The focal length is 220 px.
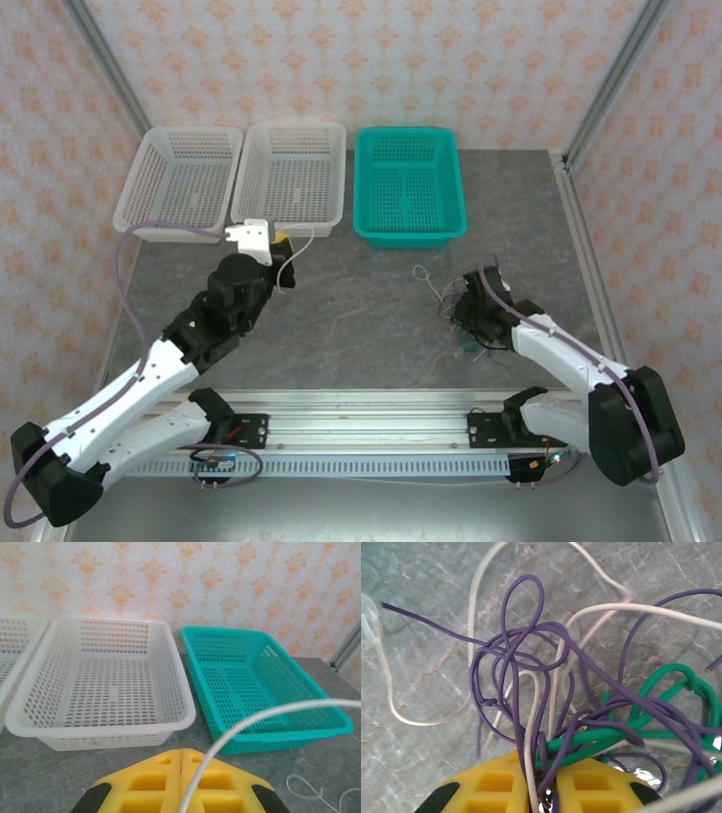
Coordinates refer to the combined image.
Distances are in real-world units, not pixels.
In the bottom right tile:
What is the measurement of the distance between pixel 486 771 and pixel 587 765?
34mm

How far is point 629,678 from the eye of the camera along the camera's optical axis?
10.8 centimetres

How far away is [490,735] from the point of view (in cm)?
13.9

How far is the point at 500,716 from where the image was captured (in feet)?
0.442

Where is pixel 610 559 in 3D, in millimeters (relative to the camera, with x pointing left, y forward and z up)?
(-33, 107, 57)

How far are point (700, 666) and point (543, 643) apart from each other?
76 mm

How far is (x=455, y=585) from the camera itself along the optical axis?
13.9 cm

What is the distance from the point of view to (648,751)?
0.107m

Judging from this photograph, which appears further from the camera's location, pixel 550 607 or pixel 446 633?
pixel 446 633

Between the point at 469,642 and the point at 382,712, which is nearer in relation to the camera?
the point at 469,642

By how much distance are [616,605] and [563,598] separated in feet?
0.090

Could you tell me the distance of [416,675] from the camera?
15.7 centimetres

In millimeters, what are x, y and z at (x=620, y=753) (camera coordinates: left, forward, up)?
(-39, 111, -40)

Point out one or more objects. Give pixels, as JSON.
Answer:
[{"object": "green strand", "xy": [598, 737]}]

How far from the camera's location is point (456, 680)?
144mm

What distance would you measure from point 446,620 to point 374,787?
0.156m

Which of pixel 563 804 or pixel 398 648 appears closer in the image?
pixel 563 804

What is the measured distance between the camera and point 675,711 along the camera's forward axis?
7.3cm
